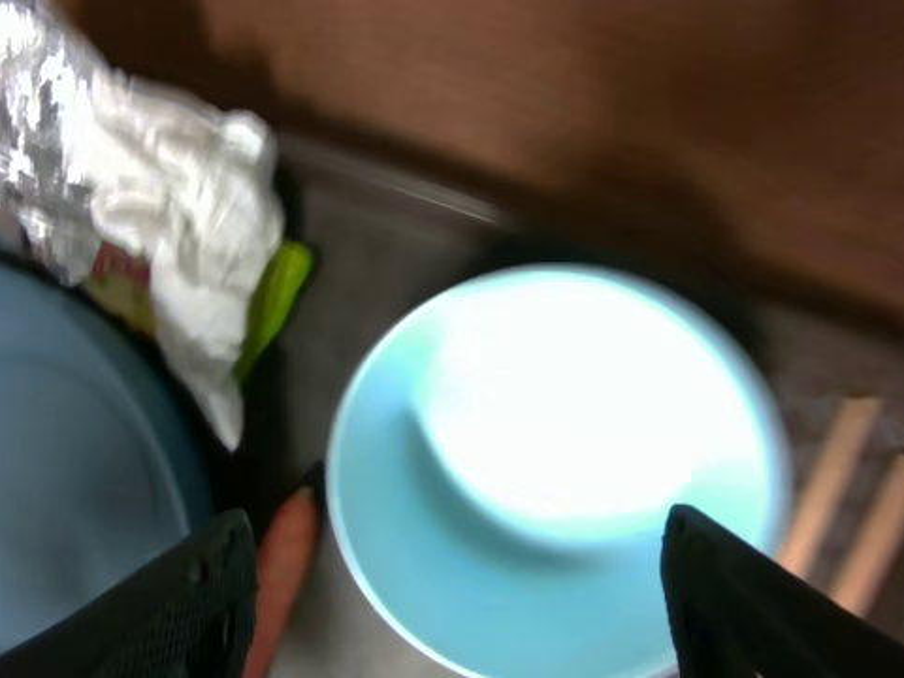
In camera coordinates, the light blue cup has a depth of 199mm.
In the tool frame, the up-or-down offset from the tool line to the light blue cup is 90mm down.
To center on the carrot, the arm must translate left.
